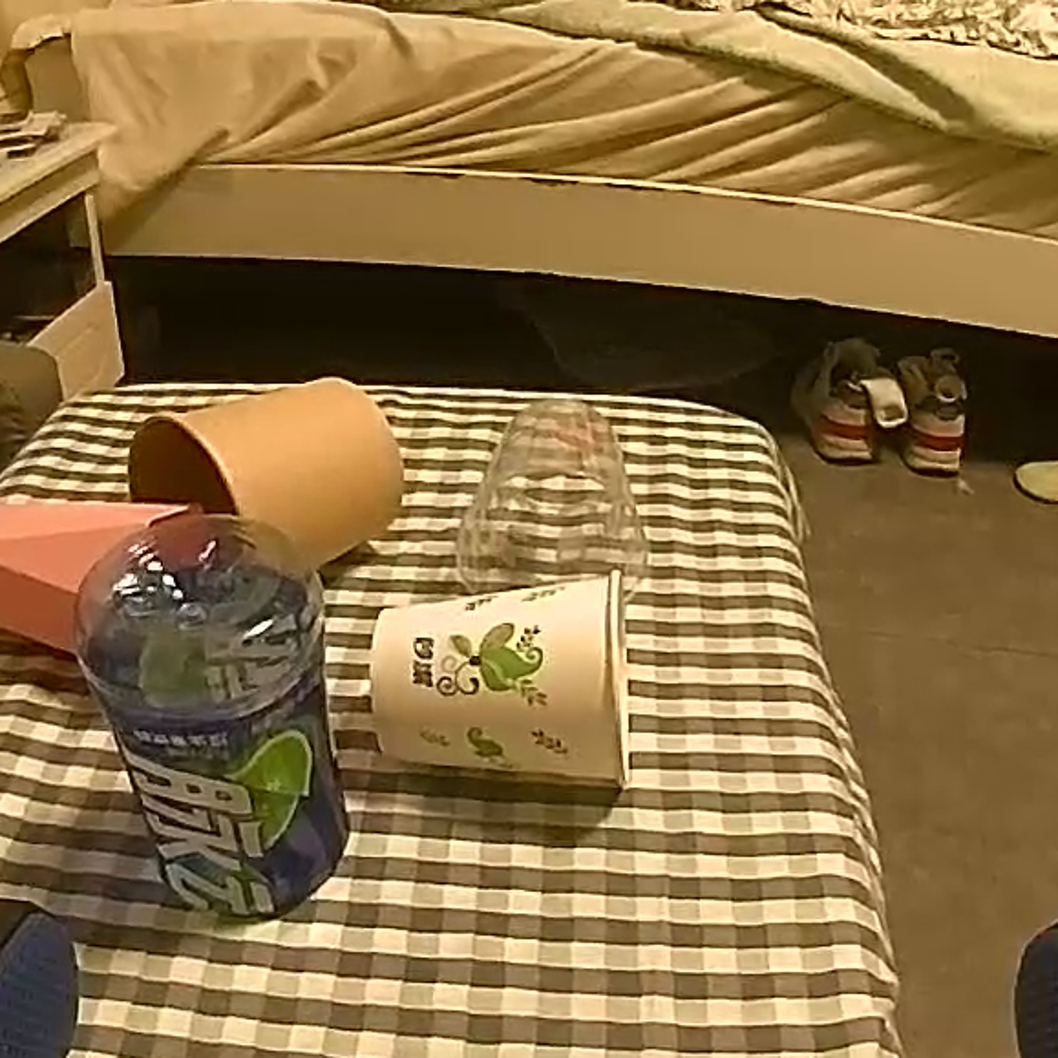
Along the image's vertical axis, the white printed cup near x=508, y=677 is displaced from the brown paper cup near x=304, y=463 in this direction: down.
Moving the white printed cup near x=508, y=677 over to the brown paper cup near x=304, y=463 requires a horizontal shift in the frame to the left.
